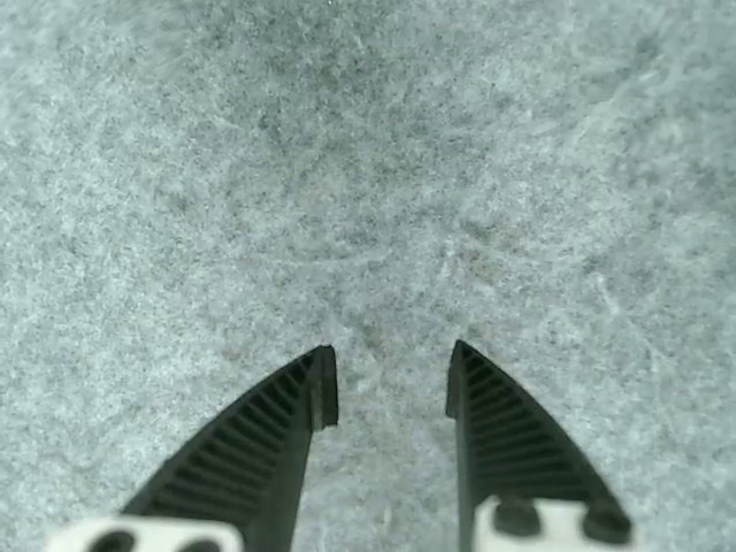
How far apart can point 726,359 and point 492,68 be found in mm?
127

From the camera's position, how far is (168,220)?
17.5 cm

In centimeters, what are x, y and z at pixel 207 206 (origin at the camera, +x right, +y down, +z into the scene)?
(-5.3, -2.4, 17.4)

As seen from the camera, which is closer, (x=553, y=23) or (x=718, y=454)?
(x=553, y=23)

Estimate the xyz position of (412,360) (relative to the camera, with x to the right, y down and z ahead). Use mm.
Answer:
(16, 29, 183)

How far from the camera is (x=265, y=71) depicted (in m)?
0.16

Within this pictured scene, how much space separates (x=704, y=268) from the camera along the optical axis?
6.81 inches

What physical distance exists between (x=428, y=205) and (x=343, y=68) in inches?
2.00

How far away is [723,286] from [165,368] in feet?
0.64

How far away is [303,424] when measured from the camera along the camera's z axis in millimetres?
111

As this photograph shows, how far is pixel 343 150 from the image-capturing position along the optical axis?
0.553 feet

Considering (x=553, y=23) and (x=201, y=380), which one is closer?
(x=553, y=23)

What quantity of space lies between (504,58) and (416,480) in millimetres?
148

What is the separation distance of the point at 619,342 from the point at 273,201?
127mm

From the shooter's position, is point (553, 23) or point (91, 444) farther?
point (91, 444)

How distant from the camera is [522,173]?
16.8 cm

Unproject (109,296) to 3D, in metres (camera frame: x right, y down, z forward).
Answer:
(-0.090, 0.006, 0.182)

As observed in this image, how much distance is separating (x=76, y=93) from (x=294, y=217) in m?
0.08

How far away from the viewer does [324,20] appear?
0.527 ft

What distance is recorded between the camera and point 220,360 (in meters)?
0.18

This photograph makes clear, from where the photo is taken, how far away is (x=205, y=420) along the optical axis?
191 mm
